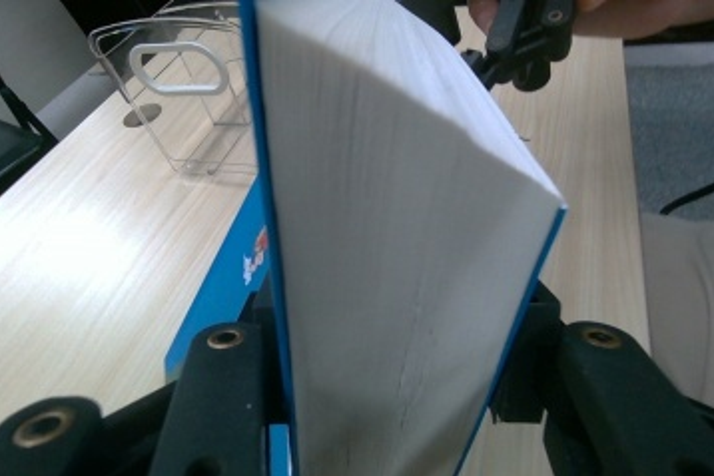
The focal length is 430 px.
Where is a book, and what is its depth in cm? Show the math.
Position in the image: (415, 206)
Edges: (271, 247), (562, 213)
Apparent span = sqrt((562 - 271)**2 + (247 - 213)**2) = 293 px
Real span ~ 4.0 cm
Distance from the camera = focal length * real span / apparent span = 430 * 4.0 / 293 = 5.9 cm
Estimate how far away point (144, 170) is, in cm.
44.5
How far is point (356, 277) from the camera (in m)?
0.063
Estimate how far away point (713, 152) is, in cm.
123.6
